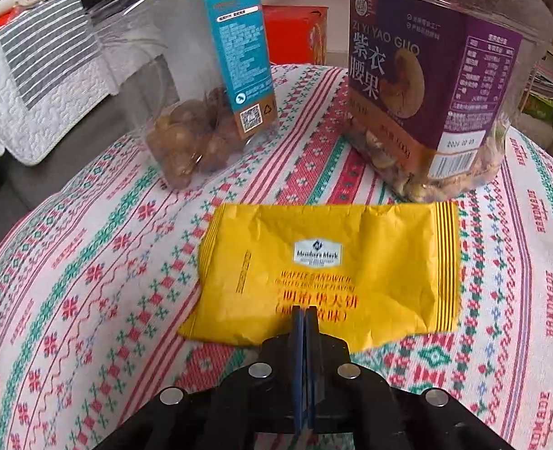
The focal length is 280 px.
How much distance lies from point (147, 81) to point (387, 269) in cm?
15.4

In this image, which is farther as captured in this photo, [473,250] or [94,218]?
[94,218]

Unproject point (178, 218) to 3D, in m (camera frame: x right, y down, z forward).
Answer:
(-0.061, -0.005, 0.166)

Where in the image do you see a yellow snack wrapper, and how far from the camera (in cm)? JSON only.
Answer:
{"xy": [329, 269], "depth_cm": 12.6}

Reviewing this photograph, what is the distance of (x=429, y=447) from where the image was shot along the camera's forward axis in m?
0.045

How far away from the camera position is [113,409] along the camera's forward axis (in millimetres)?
96

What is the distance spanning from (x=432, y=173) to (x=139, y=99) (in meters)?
0.162

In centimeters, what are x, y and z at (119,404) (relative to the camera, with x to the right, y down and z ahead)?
(-7.9, 8.3, 9.8)

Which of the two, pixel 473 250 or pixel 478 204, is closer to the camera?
pixel 473 250

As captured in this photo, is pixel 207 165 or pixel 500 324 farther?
pixel 207 165

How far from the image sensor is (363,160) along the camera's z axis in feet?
0.594

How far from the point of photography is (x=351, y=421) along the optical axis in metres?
0.059

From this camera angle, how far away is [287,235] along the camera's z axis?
137 mm

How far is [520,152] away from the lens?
167 mm

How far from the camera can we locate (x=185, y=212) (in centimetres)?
16.7

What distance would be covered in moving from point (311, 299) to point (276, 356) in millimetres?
38

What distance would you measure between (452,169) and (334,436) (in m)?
0.142

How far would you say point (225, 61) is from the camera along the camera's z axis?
0.137 metres
